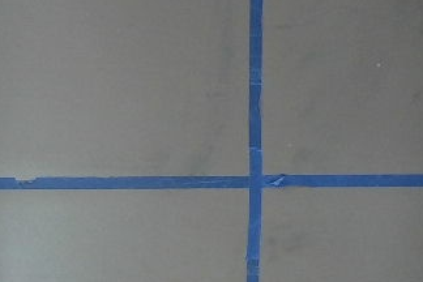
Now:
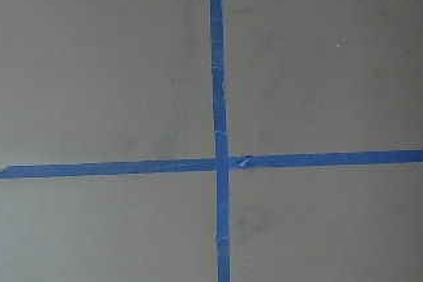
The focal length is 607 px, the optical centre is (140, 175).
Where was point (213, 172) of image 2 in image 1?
[246, 190]
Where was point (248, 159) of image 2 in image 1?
[282, 178]
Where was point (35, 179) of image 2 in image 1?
[64, 191]
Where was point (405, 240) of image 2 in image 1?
out of view
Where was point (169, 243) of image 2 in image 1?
[198, 261]
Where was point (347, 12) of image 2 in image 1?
[389, 32]
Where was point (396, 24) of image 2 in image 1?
out of view
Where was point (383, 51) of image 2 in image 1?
out of view
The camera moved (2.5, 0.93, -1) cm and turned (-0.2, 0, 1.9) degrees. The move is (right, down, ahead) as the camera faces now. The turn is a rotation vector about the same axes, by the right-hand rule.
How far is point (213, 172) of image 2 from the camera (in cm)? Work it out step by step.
Match in image 1: (246, 190)
Lens distortion: small
With the camera's turn undone = (246, 190) rotated by (0.2, 0, -1.9) degrees = (246, 184)
Shift in x = 246 - 213 = 33 px
Pixels from centre = 246 - 140 = 106 px
Depth = (focal length × move right - pixels from centre × move ahead) / shift = (607 × 2.5 - 106 × (-1)) / 33 = (1517.5 - (-106)) / 33 = 1623.5 / 33 = 49.2 cm
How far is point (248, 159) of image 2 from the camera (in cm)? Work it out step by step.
Match in image 1: (282, 178)
Lens distortion: small
With the camera's turn undone = (282, 178) rotated by (0.2, 0, -1.9) degrees = (282, 171)
Shift in x = 282 - 248 = 34 px
Pixels from centre = 282 - 140 = 142 px
Depth = (focal length × move right - pixels from centre × move ahead) / shift = (607 × 2.5 - 142 × (-1)) / 34 = (1517.5 - (-142)) / 34 = 1659.5 / 34 = 48.8 cm
